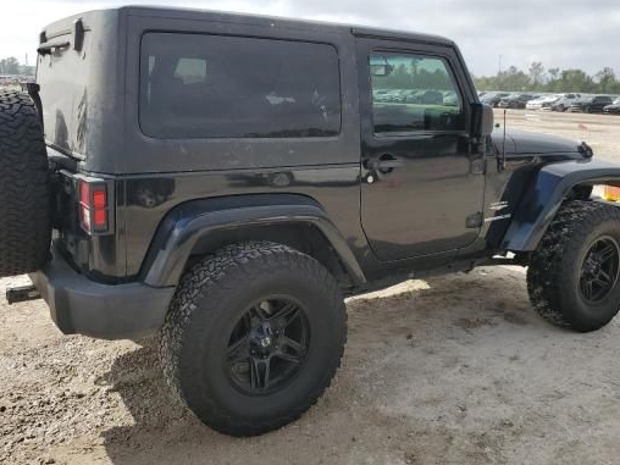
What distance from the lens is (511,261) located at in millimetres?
4375

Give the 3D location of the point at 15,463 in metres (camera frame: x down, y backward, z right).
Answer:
(1.04, -2.74, -1.33)

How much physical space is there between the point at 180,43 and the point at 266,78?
0.45 meters

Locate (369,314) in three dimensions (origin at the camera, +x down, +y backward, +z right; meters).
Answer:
(0.62, -4.62, 0.45)

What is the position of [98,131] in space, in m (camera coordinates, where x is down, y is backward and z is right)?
(-0.43, -2.58, -0.90)

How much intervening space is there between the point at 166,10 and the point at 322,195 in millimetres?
1164

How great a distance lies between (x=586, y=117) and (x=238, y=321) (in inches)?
1569

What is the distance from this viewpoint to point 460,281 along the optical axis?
17.8ft

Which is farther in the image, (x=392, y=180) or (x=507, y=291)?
(x=507, y=291)

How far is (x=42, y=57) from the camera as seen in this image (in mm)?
3665

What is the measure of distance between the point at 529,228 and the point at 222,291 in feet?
7.72

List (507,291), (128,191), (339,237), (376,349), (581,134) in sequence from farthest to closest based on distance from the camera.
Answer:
(581,134) → (507,291) → (376,349) → (339,237) → (128,191)

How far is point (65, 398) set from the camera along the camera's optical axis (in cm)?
327

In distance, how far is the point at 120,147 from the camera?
257 centimetres

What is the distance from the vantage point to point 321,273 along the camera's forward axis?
9.84ft

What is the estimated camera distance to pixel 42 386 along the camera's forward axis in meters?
3.37

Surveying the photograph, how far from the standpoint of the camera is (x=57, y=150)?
313 centimetres

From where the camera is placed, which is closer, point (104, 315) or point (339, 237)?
point (104, 315)

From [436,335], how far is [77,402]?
2376 mm

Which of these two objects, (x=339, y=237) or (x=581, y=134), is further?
(x=581, y=134)

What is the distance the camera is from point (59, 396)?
10.8ft

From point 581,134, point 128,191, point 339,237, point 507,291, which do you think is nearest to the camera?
point 128,191

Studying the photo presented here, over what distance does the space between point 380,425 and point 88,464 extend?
4.64 feet
